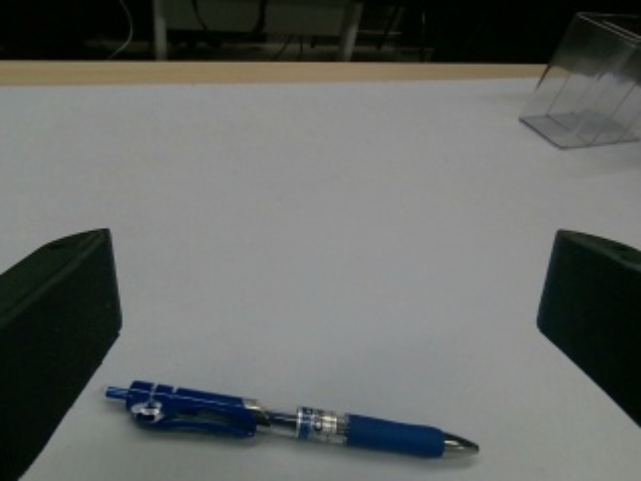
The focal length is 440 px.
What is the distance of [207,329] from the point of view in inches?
7.95

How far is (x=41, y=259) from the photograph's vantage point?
7.2 centimetres

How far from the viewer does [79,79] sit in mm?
382

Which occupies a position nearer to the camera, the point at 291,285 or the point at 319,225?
the point at 291,285

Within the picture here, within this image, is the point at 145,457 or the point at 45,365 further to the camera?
the point at 145,457

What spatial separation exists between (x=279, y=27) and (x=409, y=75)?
129.6 centimetres

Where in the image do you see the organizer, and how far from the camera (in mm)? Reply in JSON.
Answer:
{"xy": [611, 81], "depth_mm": 385}

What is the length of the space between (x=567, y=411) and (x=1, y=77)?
1.576 feet

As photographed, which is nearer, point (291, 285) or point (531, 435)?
point (531, 435)

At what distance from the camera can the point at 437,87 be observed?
0.480 meters

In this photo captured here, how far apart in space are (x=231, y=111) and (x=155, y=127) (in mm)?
67

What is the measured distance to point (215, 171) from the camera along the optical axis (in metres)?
0.293

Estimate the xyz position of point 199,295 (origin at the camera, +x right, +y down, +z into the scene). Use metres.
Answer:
(-0.061, 0.028, 0.216)

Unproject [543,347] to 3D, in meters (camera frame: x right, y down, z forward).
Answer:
(0.118, 0.057, 0.235)

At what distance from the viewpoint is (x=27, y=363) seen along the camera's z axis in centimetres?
6.0

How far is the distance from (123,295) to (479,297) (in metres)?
0.193

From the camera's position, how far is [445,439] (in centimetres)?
17.6

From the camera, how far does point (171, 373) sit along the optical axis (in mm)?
183

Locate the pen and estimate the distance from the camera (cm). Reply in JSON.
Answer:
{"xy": [297, 421], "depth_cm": 17.0}
